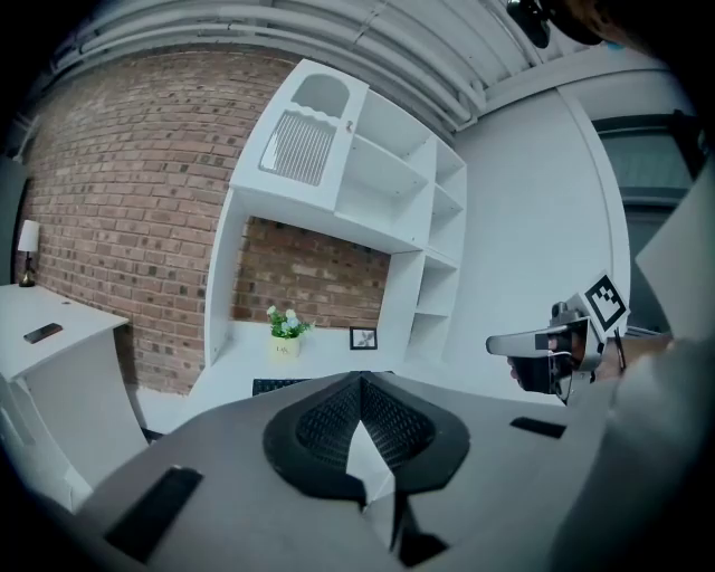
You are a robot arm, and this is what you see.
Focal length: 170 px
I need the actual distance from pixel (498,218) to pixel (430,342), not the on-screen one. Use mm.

987 mm

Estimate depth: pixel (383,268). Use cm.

91.7 cm

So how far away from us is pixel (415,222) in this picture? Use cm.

69.4 cm

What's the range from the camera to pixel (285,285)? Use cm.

70.1 cm

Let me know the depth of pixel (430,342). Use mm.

823 mm

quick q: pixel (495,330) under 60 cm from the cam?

No

